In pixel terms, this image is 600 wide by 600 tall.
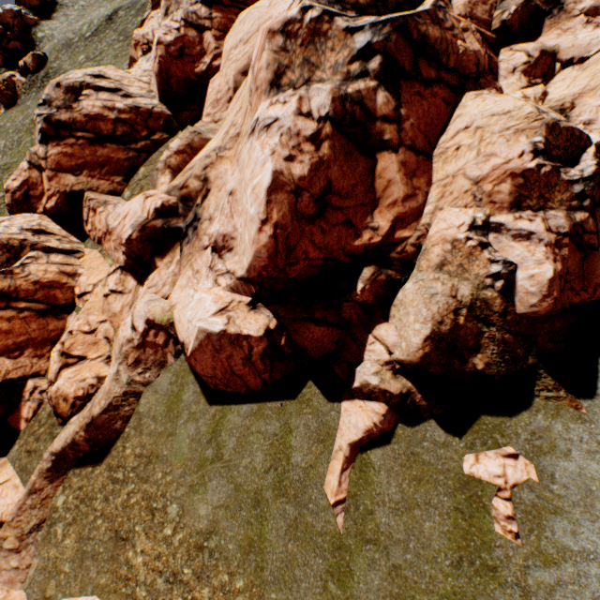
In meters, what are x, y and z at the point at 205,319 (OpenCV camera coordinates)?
(-3.86, 0.79, 12.29)

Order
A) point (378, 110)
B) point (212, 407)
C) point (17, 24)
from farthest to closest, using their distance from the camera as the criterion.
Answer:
point (17, 24)
point (212, 407)
point (378, 110)

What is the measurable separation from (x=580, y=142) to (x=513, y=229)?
361 cm

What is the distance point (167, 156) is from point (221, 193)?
24.9ft

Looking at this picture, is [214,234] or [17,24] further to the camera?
[17,24]

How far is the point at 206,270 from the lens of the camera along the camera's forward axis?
14797 millimetres

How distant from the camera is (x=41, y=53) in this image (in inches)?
2034

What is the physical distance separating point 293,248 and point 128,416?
12.4 m

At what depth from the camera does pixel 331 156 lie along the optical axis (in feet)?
34.1

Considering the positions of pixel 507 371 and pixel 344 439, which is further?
pixel 344 439

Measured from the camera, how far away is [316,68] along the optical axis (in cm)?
1120

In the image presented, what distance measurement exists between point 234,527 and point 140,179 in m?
26.0

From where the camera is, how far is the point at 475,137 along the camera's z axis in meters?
9.42

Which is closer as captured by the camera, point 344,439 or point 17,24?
point 344,439

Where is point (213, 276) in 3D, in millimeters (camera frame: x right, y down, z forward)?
(-4090, -1127, 14148)

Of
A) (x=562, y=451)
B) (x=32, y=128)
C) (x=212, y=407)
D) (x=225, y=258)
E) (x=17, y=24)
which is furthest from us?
(x=17, y=24)

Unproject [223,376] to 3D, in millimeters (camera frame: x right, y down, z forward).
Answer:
(-3241, 3241, 12727)

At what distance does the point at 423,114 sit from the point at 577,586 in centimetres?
1407

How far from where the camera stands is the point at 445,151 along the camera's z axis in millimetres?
10383

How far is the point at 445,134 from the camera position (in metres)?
10.7

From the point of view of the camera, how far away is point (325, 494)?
9.89 metres

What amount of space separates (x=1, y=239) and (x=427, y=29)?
2898 centimetres

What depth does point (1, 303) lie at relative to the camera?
19.8 metres
